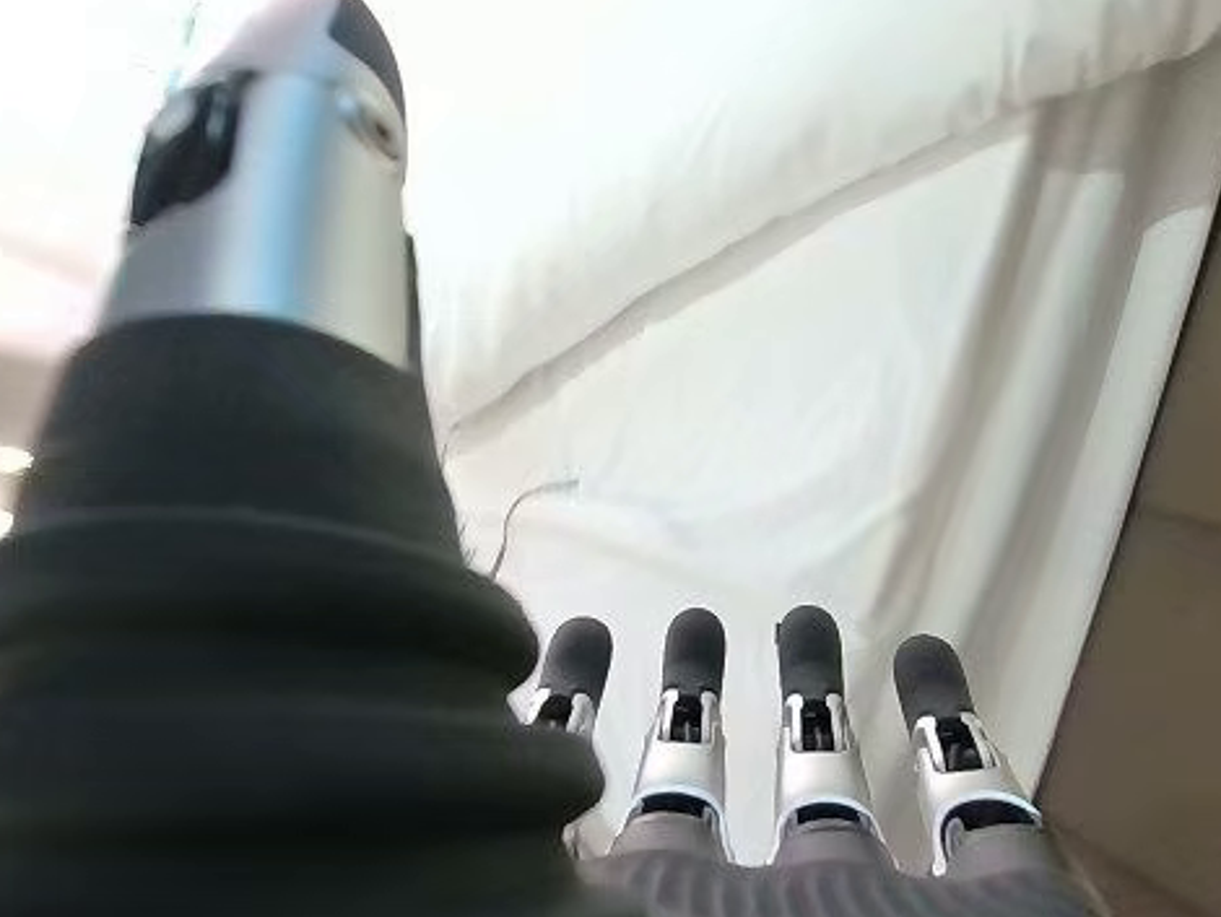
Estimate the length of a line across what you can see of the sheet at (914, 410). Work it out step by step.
True span ≈ 35.4 cm
Endpoints: (823, 217), (1056, 710)
Span in the image = √((1056 - 823)² + (710 - 217)²) = 545 px
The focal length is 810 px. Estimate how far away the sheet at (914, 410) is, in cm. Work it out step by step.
Distance from the camera = focal length × true span / span in the image = 810 × 35.4 / 545 = 52.6 cm
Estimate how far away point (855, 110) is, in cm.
49.4
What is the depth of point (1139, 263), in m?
0.498
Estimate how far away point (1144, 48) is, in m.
0.416
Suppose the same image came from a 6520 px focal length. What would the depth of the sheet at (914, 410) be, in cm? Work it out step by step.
Distance from the camera = focal length × true span / span in the image = 6520 × 35.4 / 545 = 423.5 cm
